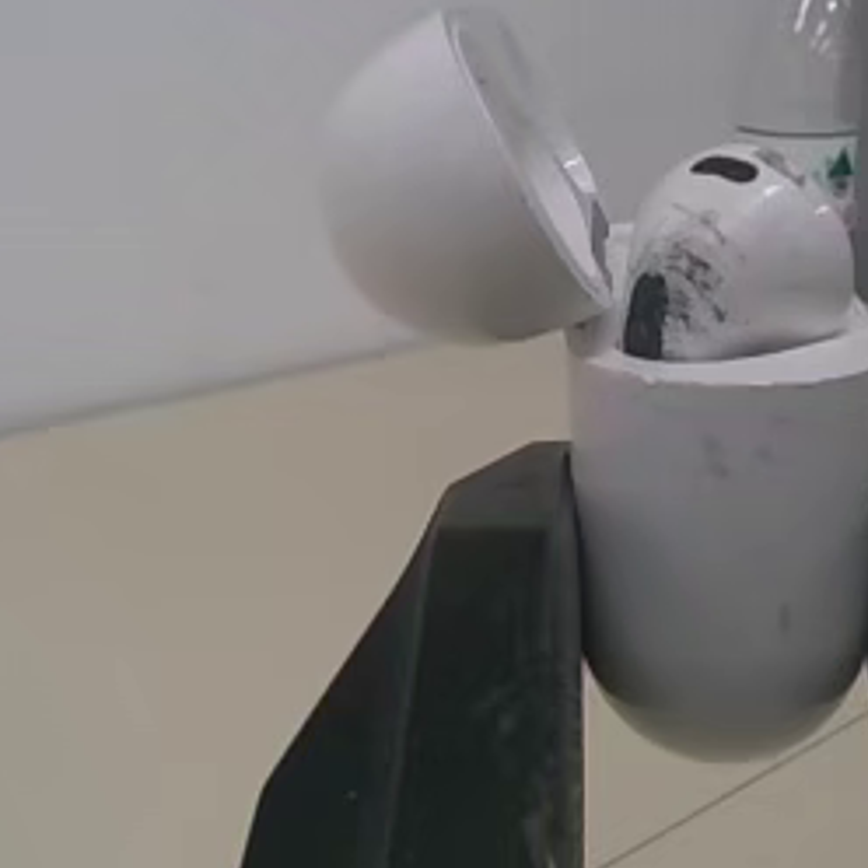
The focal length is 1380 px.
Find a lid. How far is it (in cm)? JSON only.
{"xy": [456, 187], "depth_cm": 7.7}
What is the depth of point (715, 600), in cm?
8.2
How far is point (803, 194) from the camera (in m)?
0.084
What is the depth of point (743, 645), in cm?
8.3
